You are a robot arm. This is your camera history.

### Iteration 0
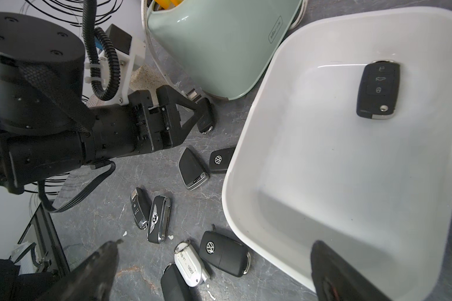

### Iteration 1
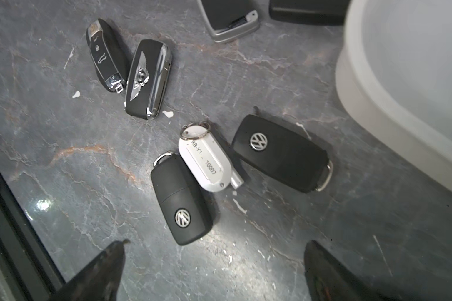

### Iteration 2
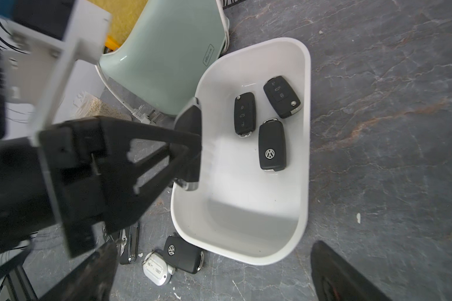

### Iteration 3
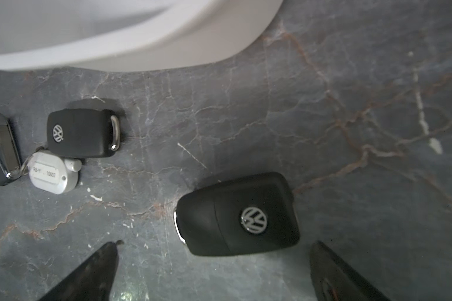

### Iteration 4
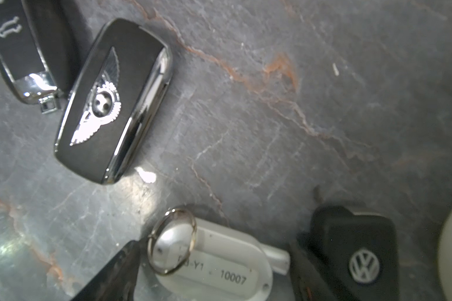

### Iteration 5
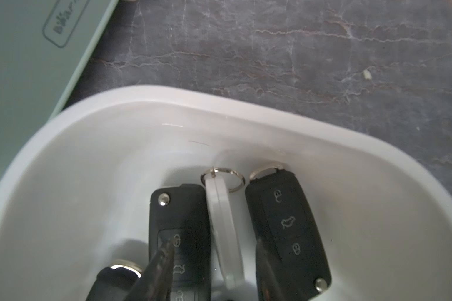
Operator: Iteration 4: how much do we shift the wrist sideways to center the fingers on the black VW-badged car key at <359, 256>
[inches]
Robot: 2 inches to the right.
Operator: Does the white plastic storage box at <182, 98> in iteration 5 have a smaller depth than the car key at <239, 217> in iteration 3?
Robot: Yes.
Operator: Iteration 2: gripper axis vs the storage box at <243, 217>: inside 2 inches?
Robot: No.
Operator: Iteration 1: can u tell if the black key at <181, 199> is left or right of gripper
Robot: Left.
